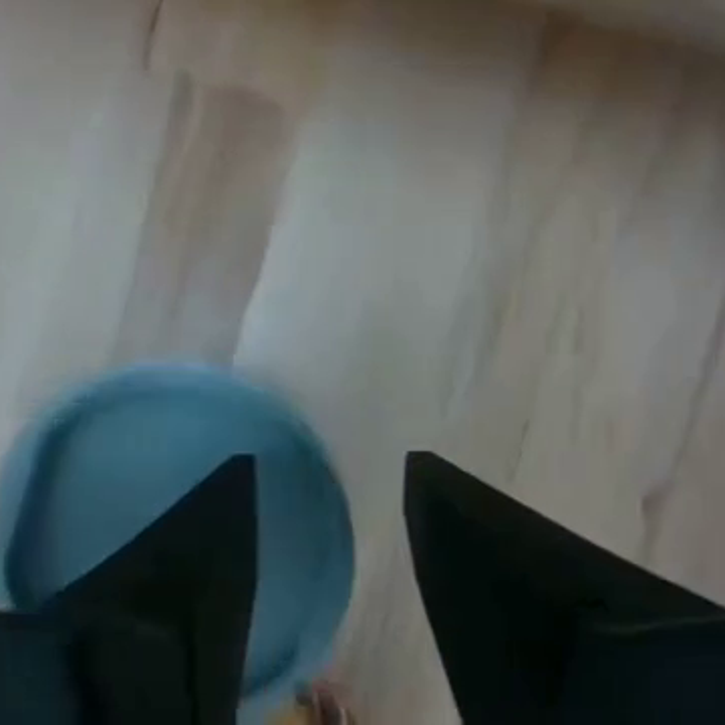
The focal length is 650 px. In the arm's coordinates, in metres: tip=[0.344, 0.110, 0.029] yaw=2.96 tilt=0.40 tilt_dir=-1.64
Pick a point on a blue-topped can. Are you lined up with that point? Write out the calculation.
Blue-topped can: at (103, 502)
Where the gripper would land: (324, 467)
Gap right in the image: about -0.044 m
Gap up in the image: about -0.006 m
Image right, in the arm's axes = (cos(yaw), sin(yaw)) = (cos(2.96), sin(2.96)) = (-0.984, 0.181)
Image up, in the arm's axes = (-sin(yaw), cos(yaw)) = (-0.181, -0.984)
Move = gap right * image right + gap up * image up = -0.044 * (-0.984, 0.181) + (-0.006) * (-0.181, -0.984) = (0.044, -0.002) m
Target = tip + move = (0.344, 0.110) + (0.044, -0.002) = (0.388, 0.108) m
Distance to move = sqrt(0.044^2 + (-0.002)^2) = 0.044 m
Lined up (within 0.02 m)? 0.044 >= 0.02, so no
